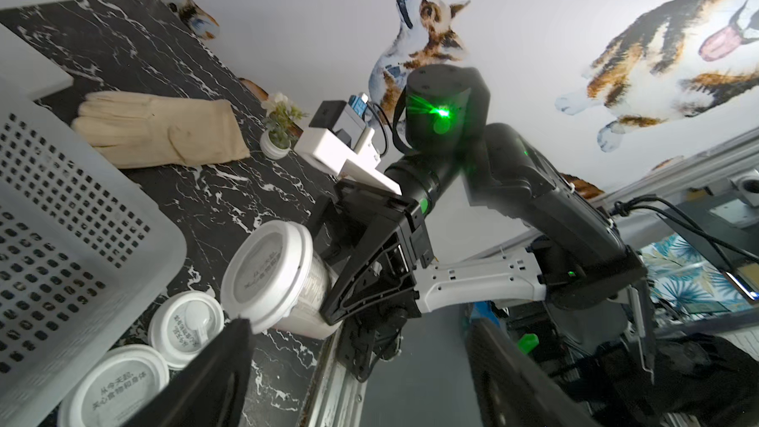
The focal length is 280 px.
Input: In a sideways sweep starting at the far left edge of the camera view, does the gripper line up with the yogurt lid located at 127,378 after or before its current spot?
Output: before
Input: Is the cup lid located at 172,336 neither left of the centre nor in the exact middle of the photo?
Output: no
